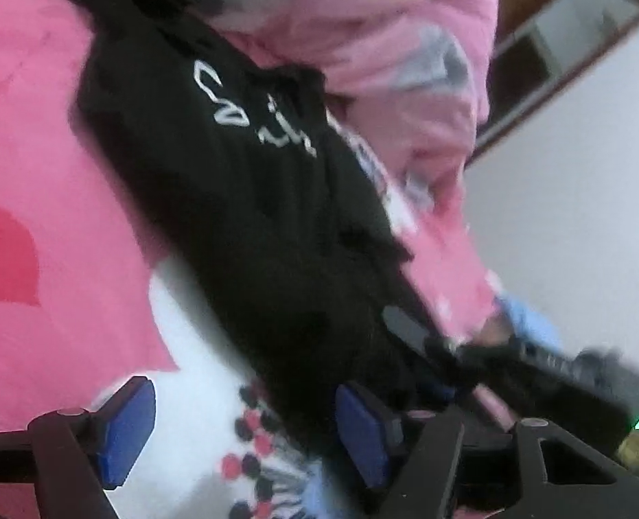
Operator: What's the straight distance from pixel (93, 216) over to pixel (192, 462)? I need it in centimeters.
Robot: about 10.9 cm
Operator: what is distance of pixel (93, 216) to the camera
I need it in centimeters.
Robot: about 20.2 cm
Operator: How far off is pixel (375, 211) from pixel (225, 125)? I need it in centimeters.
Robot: about 18.0 cm
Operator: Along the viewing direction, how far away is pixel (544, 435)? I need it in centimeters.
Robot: about 9.0 cm
